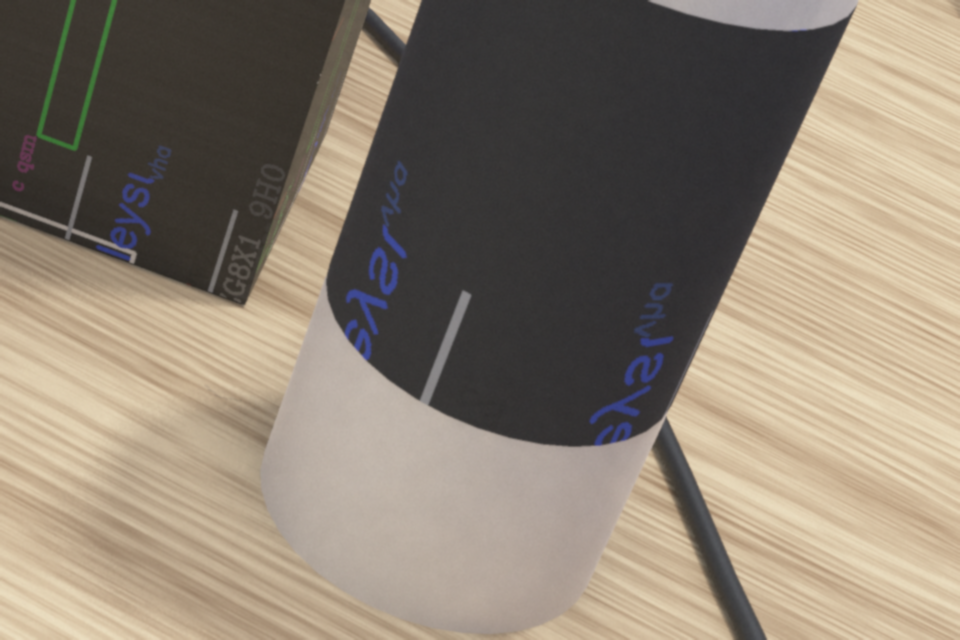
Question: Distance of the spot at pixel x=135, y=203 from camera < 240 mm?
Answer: Nope

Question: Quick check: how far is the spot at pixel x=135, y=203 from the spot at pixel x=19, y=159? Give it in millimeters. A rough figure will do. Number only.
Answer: 22

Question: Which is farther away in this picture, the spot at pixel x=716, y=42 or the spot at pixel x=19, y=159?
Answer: spot at pixel x=19, y=159

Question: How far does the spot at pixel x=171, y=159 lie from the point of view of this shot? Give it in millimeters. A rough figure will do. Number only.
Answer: 416

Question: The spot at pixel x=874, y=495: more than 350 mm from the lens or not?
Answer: Yep

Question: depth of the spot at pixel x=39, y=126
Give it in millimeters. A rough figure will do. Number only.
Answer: 417

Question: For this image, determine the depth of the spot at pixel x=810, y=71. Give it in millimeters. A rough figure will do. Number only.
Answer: 330

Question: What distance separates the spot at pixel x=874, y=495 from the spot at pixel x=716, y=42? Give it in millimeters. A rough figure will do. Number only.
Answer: 156

